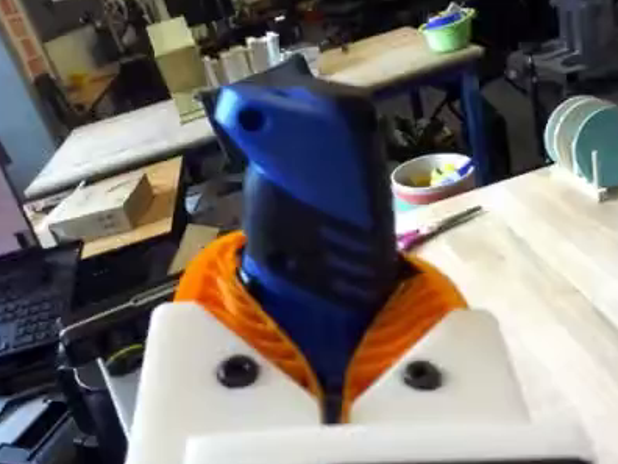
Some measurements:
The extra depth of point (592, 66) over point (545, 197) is 1.969 m.
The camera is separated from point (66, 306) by 0.865 m.
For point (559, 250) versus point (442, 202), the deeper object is point (442, 202).
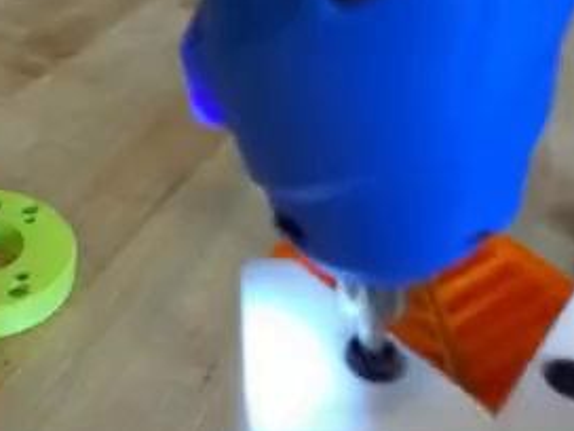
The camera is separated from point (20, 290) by 0.342 m.
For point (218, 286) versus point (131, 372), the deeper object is point (218, 286).
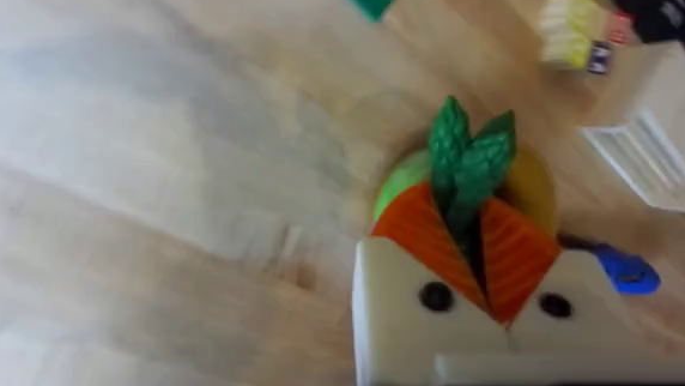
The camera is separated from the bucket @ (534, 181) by 0.373 m.
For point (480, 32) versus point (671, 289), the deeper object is point (671, 289).
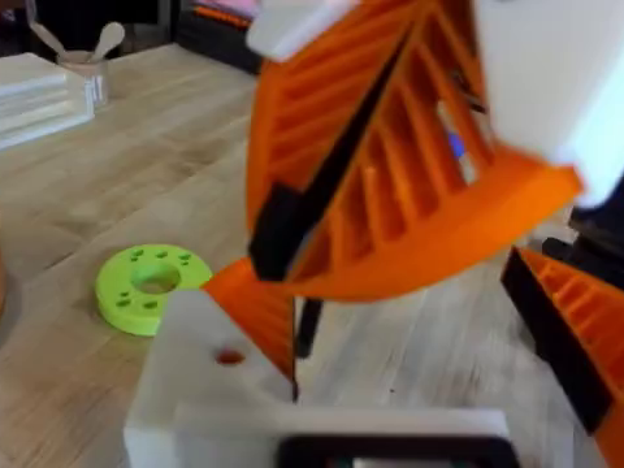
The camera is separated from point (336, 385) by 0.342 m.
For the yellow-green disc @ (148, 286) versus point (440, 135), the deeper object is the yellow-green disc @ (148, 286).
